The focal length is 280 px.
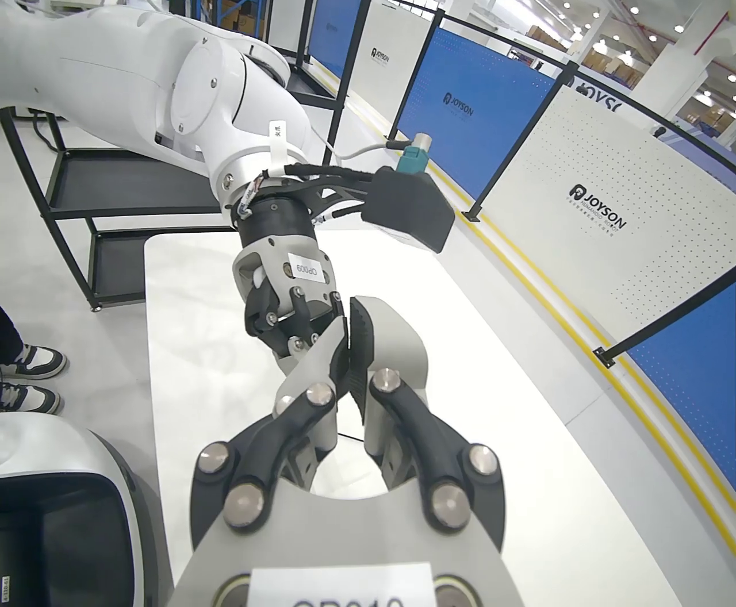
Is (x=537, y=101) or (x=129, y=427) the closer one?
(x=129, y=427)

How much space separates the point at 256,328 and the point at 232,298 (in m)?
0.276

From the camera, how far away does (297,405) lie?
0.079 m

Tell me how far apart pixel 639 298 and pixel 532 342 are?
0.569 m

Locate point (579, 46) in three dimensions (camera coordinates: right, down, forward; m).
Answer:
(2.356, -2.707, 2.690)

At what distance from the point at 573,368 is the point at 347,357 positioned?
72.33 inches

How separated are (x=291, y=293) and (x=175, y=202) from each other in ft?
2.472

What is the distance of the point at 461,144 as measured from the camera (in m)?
1.892

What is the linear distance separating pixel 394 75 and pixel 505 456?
269.3 cm

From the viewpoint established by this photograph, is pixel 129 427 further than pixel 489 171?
No

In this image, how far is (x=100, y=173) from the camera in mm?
697

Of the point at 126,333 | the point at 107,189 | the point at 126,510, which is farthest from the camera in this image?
the point at 126,333

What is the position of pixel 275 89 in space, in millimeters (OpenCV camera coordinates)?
(-69, -165, 214)

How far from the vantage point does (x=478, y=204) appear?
1.876m

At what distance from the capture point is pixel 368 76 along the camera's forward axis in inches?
92.95

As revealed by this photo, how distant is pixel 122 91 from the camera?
19.0 cm

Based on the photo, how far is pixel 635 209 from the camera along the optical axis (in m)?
1.257

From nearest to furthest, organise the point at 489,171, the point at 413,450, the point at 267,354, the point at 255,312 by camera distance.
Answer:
the point at 413,450, the point at 255,312, the point at 267,354, the point at 489,171

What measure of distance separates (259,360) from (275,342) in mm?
221

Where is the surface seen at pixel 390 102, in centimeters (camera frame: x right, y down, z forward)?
(24.0, -163.1, 227.4)

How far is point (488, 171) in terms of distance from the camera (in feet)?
5.873

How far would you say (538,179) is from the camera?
5.107 feet

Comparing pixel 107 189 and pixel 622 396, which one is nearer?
pixel 107 189
